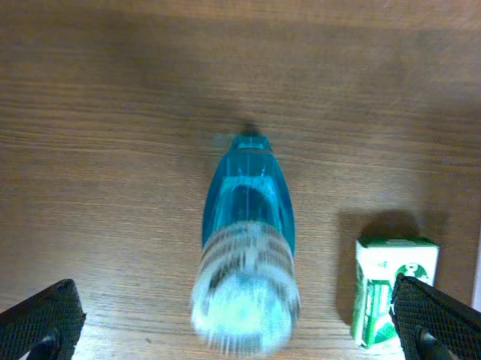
Scanning sideways across the image, starting from which edge, right or left, would the soap box at 390,256 turn up sooner? Answer: right
To protect a centred gripper from the soap box at 390,256, on which side should a bumper pad go, right or left? Answer: right
